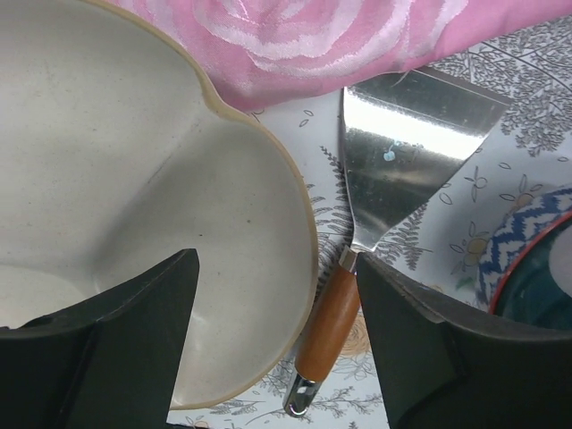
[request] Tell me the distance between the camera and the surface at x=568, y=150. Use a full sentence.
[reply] From where the picture was taken, the surface at x=568, y=150 is about 190 millimeters away.
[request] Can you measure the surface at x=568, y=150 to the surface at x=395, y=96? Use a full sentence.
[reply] Measured in 3D, the distance from the surface at x=568, y=150 to the surface at x=395, y=96 is 106 millimeters.
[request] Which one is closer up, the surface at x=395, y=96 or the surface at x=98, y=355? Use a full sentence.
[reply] Looking at the surface at x=395, y=96 and the surface at x=98, y=355, what sits nearer the lens is the surface at x=98, y=355.
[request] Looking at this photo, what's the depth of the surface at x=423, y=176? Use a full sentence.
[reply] In camera coordinates, the surface at x=423, y=176 has a depth of 187 millimeters.
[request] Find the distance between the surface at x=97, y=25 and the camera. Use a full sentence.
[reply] The picture puts the surface at x=97, y=25 at a depth of 119 millimeters.
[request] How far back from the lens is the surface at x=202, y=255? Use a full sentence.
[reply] The range from the camera to the surface at x=202, y=255 is 183 millimeters.
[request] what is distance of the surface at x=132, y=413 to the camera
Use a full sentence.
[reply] The surface at x=132, y=413 has a depth from the camera of 84 millimeters.
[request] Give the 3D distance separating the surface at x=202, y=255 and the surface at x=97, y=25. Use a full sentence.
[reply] The surface at x=202, y=255 and the surface at x=97, y=25 sit about 109 millimeters from each other.
